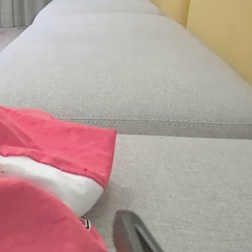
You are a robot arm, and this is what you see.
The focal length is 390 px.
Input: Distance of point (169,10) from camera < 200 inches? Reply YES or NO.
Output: YES.
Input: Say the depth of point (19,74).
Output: ~28.4 inches.
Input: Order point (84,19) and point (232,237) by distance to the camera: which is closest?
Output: Point (232,237).
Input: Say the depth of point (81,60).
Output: ~31.1 inches.
